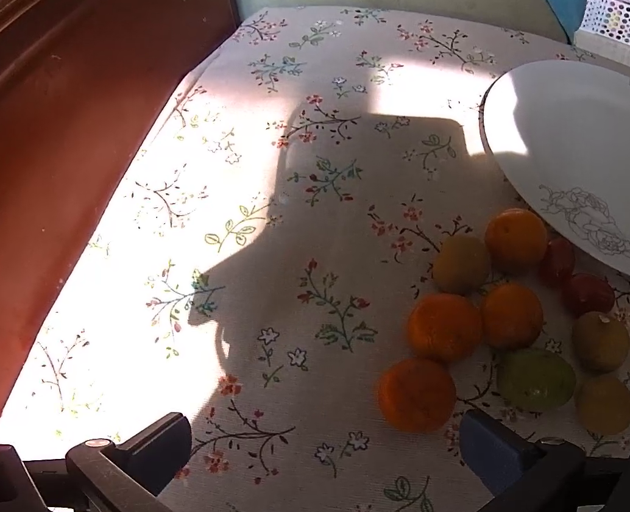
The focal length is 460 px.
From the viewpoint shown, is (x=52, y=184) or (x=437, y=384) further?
(x=52, y=184)

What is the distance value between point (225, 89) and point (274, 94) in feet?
0.129

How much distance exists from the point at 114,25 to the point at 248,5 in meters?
0.195

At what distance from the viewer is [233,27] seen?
1.300 feet

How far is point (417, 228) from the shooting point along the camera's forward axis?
24.0cm

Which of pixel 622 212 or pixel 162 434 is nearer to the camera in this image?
pixel 162 434

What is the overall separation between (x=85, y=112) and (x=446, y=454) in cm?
27.3

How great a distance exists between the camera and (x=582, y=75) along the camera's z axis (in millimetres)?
294

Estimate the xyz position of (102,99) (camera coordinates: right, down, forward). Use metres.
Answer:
(-0.136, -0.103, 0.258)

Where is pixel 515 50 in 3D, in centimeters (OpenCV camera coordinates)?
(16.3, -17.5, 32.5)

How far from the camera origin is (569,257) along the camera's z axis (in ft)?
0.682

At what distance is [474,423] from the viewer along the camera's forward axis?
0.403 ft

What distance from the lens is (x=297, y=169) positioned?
275mm

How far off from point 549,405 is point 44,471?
185 mm

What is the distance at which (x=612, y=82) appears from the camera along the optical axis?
28.9 cm

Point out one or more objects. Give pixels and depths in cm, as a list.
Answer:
- orange (415, 395): 16.8 cm

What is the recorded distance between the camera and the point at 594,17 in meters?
0.952
